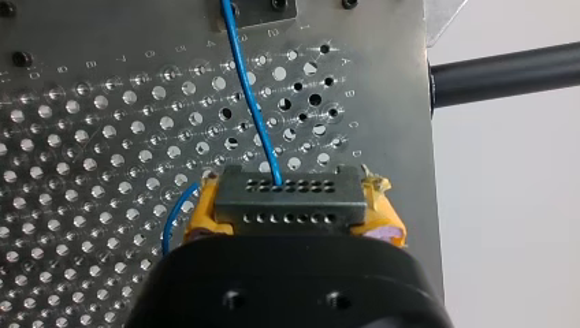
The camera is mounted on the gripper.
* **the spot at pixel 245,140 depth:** 10.9 in
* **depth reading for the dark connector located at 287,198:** 4.7 in
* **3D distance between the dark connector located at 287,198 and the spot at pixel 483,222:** 10.1 in
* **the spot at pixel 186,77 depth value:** 10.5 in
